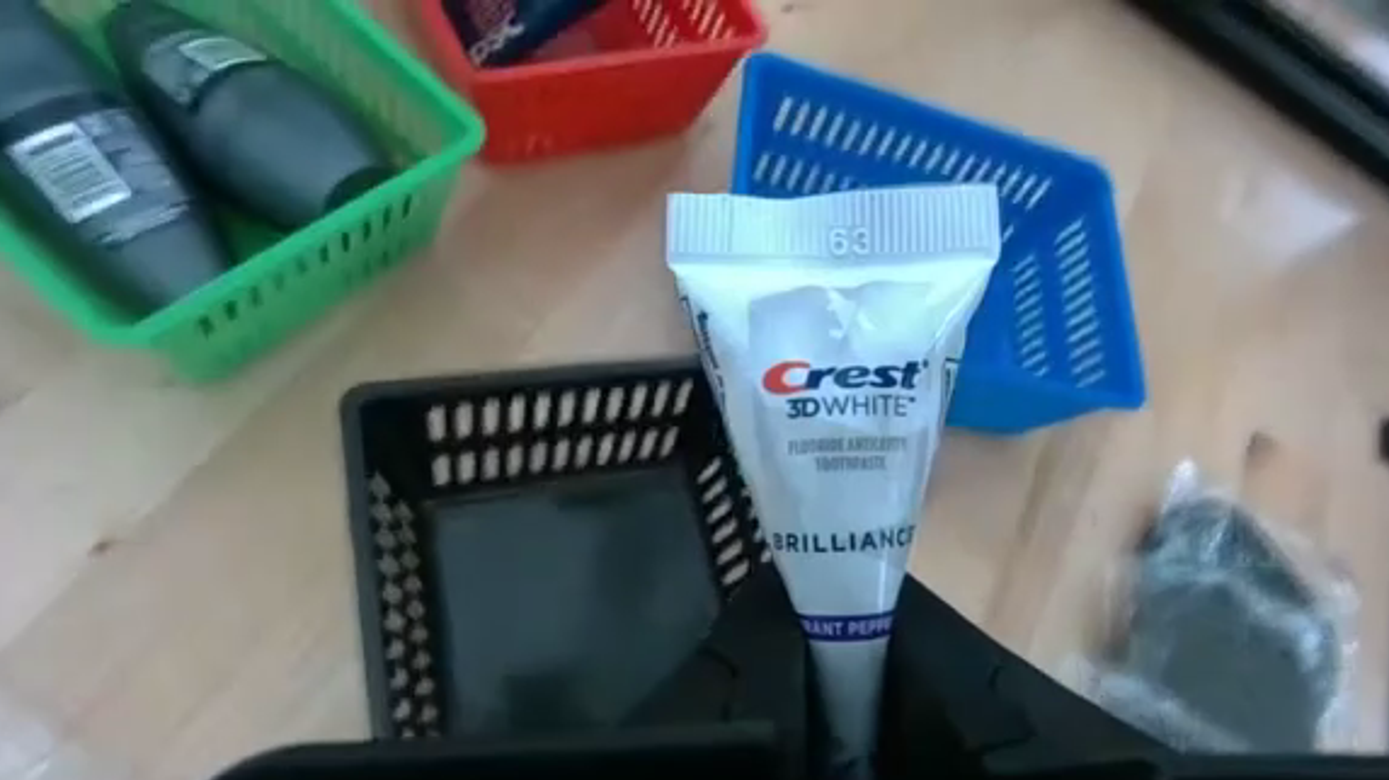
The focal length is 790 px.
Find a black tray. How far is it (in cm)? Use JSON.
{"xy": [549, 570], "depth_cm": 25.0}
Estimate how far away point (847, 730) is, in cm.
8.1
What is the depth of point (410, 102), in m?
0.24
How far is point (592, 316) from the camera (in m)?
0.29
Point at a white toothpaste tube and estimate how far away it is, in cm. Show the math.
Pixel: (837, 415)
Opposite edges: (831, 193), (853, 760)
Apparent size = √((853 − 831)² + (760 − 193)²) = 567 px
Real size ≈ 5.9 cm
Distance from the camera = focal length × real size / apparent size = 790 × 5.9 / 567 = 8.2 cm
